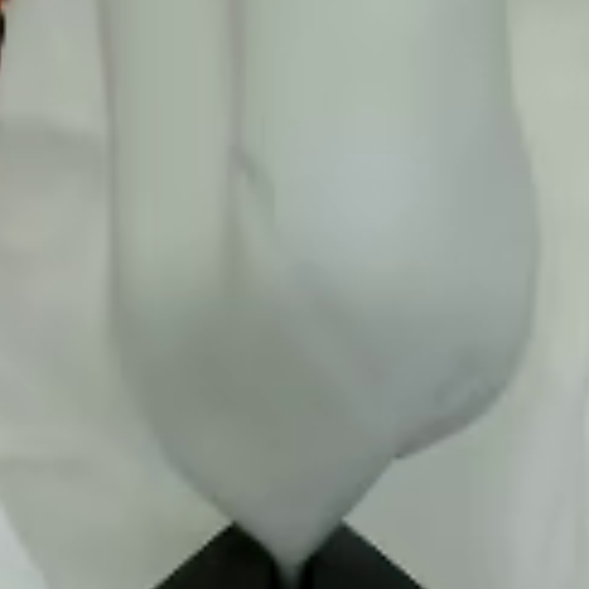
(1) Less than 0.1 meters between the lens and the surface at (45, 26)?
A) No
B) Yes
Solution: A)
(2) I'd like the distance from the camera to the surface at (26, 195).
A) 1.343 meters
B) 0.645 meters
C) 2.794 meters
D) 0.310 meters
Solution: D)
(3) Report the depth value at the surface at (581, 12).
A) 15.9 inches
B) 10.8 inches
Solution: B)
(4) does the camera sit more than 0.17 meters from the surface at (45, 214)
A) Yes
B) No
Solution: A)
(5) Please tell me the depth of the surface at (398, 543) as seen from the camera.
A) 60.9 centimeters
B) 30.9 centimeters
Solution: B)
